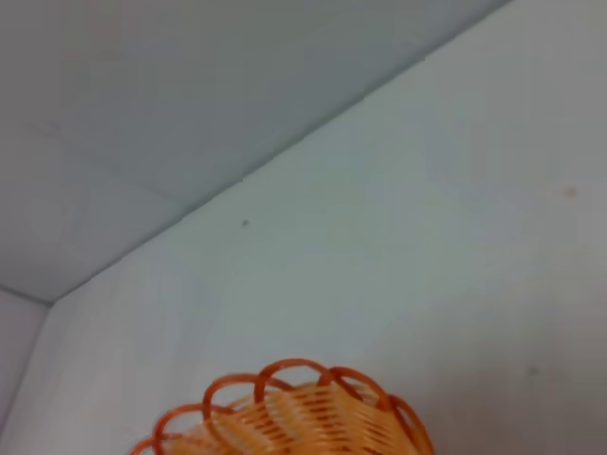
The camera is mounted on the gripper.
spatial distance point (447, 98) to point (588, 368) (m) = 0.203
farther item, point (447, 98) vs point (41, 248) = point (41, 248)
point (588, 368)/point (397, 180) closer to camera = point (588, 368)
